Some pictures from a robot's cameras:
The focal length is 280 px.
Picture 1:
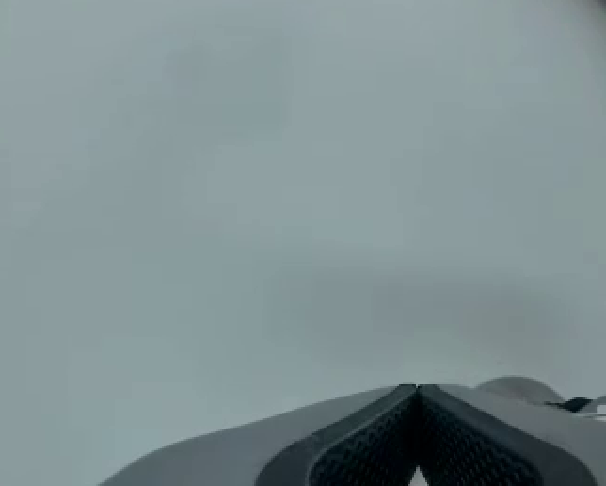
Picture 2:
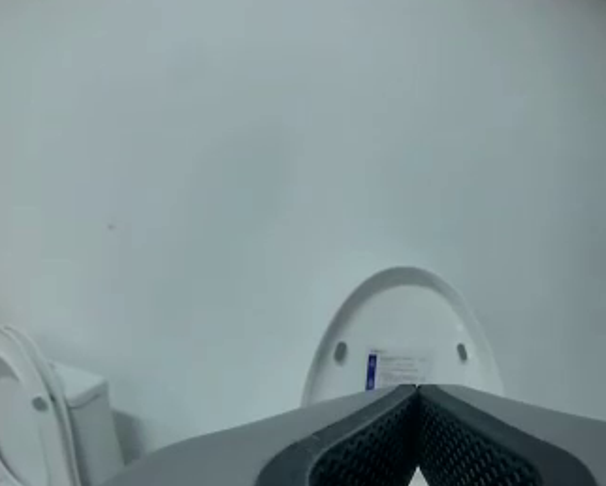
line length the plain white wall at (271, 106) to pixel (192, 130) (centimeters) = 20.9
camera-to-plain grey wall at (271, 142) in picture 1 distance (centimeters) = 34.6
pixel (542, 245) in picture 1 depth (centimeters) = 34.2
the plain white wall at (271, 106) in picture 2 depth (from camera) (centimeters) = 71.1
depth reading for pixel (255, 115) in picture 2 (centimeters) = 71.4
